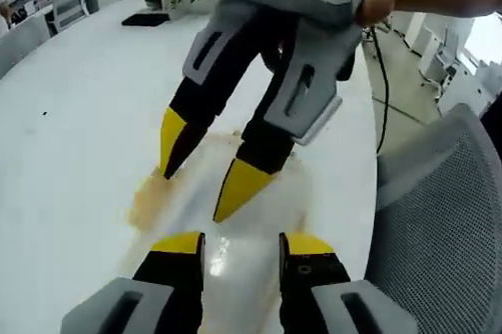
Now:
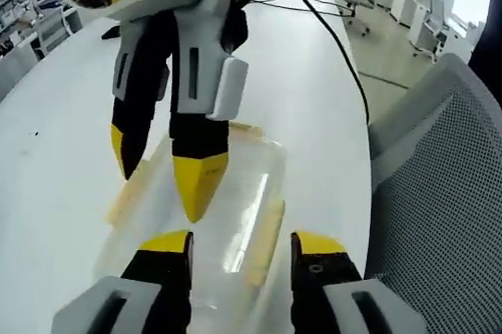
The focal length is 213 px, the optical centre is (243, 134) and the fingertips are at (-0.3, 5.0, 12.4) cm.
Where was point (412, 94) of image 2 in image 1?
[424, 133]
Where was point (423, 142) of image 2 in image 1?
[426, 180]
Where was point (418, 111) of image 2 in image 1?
[426, 150]
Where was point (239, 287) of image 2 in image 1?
[256, 292]
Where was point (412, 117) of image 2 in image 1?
[420, 154]
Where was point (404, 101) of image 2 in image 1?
[416, 138]
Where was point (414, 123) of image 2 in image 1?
[420, 160]
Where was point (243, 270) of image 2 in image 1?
[260, 277]
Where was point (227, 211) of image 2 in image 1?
[251, 220]
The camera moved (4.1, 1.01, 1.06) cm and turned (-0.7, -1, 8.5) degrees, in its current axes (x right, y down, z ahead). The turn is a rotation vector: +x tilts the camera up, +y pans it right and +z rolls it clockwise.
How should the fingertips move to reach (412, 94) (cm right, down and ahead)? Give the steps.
Same point in image 1: (424, 133)
Lens distortion: too large to triangulate
Estimated depth ≈ 20.5 cm
Right of the camera ≈ 21.7 cm
Down from the camera ≈ -5.2 cm
Offset = (right, down, depth) − fingertips = (21.7, -5.2, 20.5) − (-0.3, 5.0, 12.4) = (22.0, -10.2, 8.1) cm
Is that point where the fingertips would close? no
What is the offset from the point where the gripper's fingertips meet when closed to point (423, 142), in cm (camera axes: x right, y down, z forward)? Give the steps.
Same point in image 1: (426, 180)
Lens distortion: too large to triangulate
Estimated depth ≈ 18.8 cm
Right of the camera ≈ 21.8 cm
Down from the camera ≈ 0.9 cm
Offset = (right, down, depth) − fingertips = (21.8, 0.9, 18.8) − (-0.3, 5.0, 12.4) = (22.1, -4.1, 6.4) cm
Is that point where the fingertips would close? no
